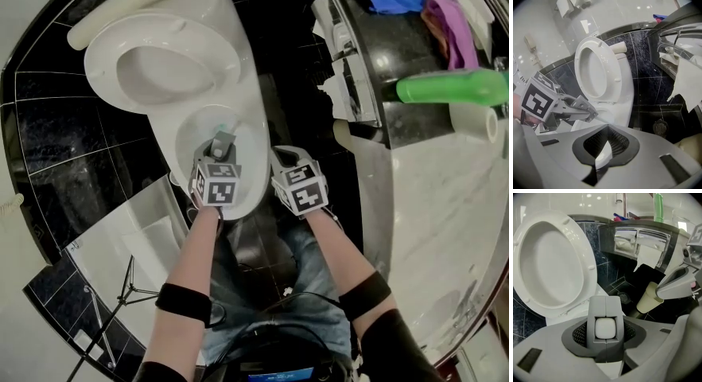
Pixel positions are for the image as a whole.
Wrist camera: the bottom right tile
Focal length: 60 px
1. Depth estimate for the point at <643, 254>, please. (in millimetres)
Maybe 221 mm.
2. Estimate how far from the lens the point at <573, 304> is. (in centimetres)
Roughly 22.7 cm from the viewpoint.
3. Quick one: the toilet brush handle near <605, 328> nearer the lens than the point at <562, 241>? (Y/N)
Y
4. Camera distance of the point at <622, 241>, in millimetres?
276 mm from the camera.
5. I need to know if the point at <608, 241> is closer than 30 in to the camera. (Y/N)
Y
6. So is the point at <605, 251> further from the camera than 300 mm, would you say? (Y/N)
Y
